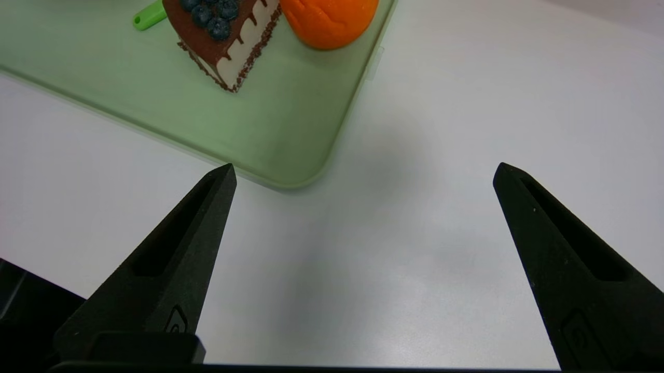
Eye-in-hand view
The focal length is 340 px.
### Camera-to-spot at pixel (332, 315) range? In cm, please.
26 cm

### Estimate the camera's range to the spot at pixel (412, 300). In cm, please.
25 cm

### Where along the depth axis is the spot at pixel (288, 218), counting from the camera? In cm, please.
27 cm

### depth from camera for the spot at pixel (625, 230)
In cm, please.
25 cm

### Is the spot at pixel (391, 51) more distant from the camera than 46 cm? Write 1 for yes and 0 for no.
0

### How far back from the lens is the spot at pixel (332, 334)? In cm, please.
25 cm

